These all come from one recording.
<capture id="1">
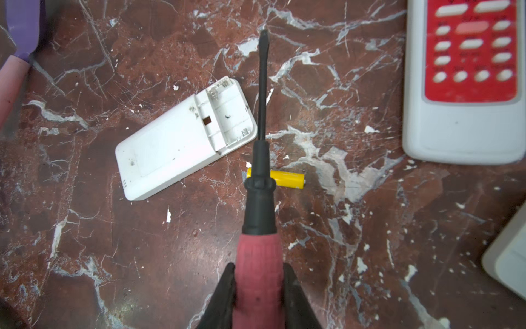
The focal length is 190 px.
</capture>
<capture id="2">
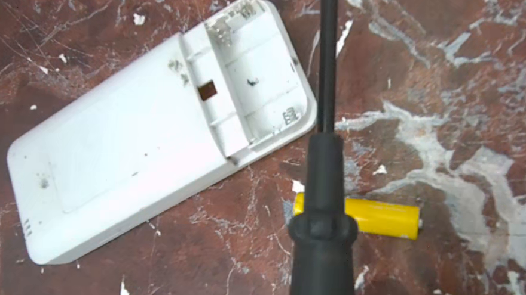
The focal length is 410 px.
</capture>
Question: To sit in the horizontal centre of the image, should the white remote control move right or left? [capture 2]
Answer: right

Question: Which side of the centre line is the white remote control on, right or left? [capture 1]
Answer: left

